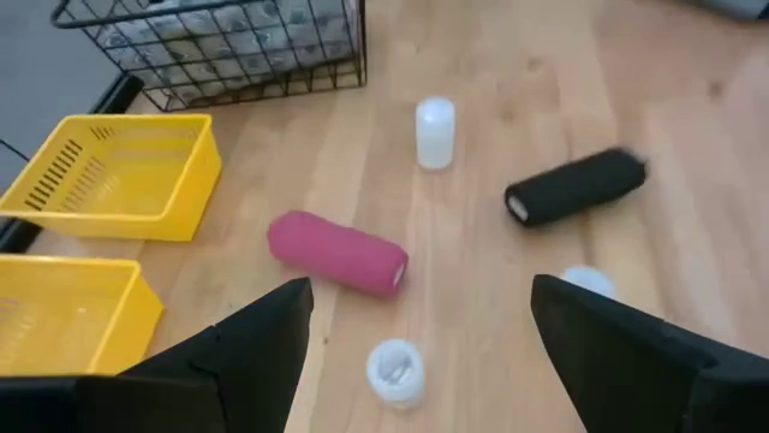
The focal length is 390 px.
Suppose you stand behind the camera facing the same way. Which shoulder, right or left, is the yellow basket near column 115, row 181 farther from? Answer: right
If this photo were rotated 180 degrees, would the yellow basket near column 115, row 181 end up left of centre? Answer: no
